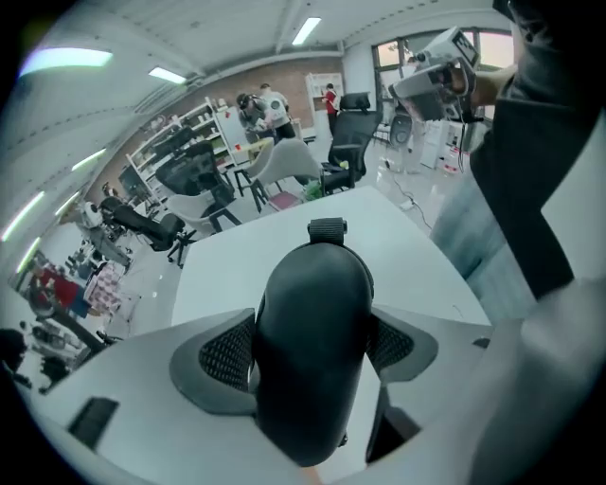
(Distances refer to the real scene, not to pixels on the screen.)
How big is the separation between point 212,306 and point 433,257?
18.75 inches

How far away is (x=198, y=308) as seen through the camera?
0.844ft

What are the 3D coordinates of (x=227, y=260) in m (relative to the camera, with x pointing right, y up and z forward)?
(-0.195, -0.055, 0.332)

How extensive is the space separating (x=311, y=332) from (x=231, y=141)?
4588 mm

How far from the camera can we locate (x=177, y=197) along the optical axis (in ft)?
2.649

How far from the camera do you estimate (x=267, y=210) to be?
1.019m

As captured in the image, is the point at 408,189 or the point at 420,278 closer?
the point at 420,278

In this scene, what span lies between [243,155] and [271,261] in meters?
4.588

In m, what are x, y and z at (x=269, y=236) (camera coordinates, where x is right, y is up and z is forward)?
(-0.091, 0.007, 0.358)

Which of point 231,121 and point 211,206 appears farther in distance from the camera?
point 231,121

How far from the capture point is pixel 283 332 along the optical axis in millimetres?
83

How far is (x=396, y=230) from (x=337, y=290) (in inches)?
11.45

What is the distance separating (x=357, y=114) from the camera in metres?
0.973

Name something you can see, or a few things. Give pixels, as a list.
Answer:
- black rounded hard-shell glasses case [313,332]

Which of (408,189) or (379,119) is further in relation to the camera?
(408,189)

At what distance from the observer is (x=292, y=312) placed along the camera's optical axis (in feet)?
0.266

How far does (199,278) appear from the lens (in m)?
0.311

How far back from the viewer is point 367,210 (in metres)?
0.353
